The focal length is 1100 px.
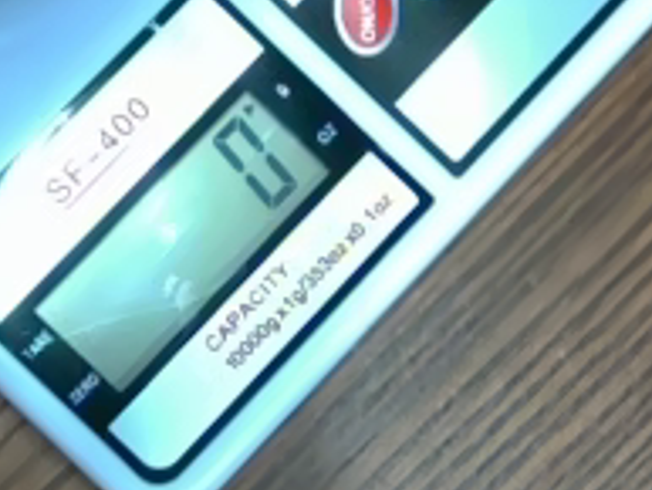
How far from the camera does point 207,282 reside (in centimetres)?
18.1

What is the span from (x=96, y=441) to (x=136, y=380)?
1.2cm

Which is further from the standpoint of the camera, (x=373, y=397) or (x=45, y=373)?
(x=373, y=397)

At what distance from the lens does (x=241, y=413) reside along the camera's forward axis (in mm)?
180

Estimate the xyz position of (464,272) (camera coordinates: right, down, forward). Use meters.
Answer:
(0.024, 0.005, 0.205)

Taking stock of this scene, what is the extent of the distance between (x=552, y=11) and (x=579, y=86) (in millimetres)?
14

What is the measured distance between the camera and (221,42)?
0.609ft

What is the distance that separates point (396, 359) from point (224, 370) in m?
0.04

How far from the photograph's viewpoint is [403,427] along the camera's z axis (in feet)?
0.65

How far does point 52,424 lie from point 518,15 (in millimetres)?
106

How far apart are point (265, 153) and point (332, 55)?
0.067ft

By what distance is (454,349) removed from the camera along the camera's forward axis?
202 mm

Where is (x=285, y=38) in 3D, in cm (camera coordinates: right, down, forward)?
(-0.8, -3.5, 18.8)

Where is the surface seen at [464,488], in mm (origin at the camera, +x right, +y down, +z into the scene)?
(24, 43, 198)

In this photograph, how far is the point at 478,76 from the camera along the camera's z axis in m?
0.20

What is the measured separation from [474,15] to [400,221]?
38 millimetres

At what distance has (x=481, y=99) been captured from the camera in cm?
19.5

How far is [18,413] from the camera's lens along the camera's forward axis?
0.19 m

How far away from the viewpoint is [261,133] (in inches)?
7.31
